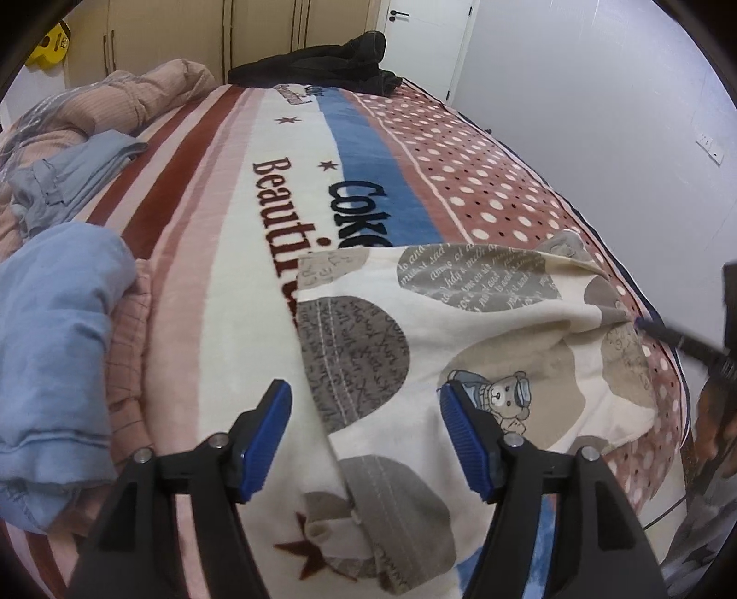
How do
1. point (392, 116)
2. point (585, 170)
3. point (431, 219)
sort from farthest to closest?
point (585, 170) > point (392, 116) > point (431, 219)

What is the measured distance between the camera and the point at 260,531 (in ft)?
0.378

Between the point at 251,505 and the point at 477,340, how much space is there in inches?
6.46

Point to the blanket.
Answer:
(221, 286)

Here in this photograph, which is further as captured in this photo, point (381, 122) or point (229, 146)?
point (381, 122)

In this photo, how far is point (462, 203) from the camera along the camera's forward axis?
0.313 m

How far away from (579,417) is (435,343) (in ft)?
0.417

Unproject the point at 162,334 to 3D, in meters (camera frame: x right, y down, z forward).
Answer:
(-0.156, 0.018, 0.176)

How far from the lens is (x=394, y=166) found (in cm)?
35.3

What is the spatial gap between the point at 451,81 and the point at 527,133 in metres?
1.091

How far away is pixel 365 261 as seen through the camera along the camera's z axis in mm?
181

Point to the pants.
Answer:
(461, 332)

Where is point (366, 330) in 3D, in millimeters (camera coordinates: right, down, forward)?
(0, 10, 153)

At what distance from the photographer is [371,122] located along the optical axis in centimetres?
46.1

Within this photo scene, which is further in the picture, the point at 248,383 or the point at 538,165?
the point at 538,165

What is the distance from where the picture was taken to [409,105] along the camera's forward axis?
22.56 inches

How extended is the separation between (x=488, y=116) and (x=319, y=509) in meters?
2.610

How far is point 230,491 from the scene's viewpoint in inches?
2.23

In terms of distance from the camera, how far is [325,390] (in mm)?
141
